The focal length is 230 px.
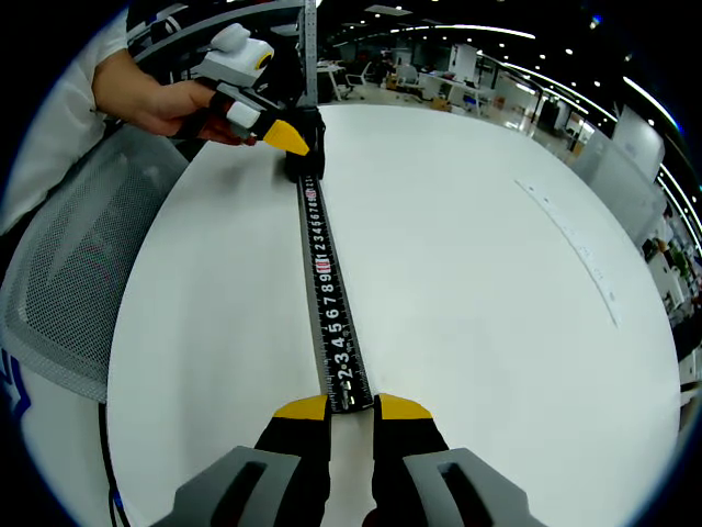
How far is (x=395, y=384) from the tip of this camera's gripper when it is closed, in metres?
0.021

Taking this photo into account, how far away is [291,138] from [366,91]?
15.904 ft

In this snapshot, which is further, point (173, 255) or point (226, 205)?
point (226, 205)

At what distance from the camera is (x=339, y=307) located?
152mm

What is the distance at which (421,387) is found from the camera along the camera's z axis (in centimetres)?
12.8

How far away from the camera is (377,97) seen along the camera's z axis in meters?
3.234

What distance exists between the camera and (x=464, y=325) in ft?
0.497

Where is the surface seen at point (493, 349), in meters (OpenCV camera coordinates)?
(0.100, 0.052, 0.140)

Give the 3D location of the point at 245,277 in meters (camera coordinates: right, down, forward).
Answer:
(-0.086, -0.001, 0.168)

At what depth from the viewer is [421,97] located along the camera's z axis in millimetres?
3534

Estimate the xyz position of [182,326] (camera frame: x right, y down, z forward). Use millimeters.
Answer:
(-133, 38, 142)

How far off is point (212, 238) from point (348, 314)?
15.5 cm

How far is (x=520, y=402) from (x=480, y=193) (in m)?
0.239

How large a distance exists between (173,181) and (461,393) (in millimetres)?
503

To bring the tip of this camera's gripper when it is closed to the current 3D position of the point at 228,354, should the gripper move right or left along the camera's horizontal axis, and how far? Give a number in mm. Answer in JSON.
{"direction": "left", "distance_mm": 89}

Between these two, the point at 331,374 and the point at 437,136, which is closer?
the point at 331,374

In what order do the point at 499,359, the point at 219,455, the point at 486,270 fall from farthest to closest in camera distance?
the point at 486,270 → the point at 499,359 → the point at 219,455

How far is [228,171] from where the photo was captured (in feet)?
0.960

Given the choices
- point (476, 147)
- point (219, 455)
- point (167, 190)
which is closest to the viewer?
point (219, 455)

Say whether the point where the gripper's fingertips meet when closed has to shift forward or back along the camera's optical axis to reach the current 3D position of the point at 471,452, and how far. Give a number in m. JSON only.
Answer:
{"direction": "back", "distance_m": 0.076}

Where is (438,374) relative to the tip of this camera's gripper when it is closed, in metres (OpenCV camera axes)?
(0.049, 0.000, 0.007)

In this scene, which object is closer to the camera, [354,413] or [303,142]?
[354,413]

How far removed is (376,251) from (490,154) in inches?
15.02

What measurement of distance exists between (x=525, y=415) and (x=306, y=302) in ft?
0.600

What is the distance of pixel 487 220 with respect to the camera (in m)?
0.216

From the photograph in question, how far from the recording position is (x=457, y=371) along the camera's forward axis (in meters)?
0.133

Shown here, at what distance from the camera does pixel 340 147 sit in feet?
1.087
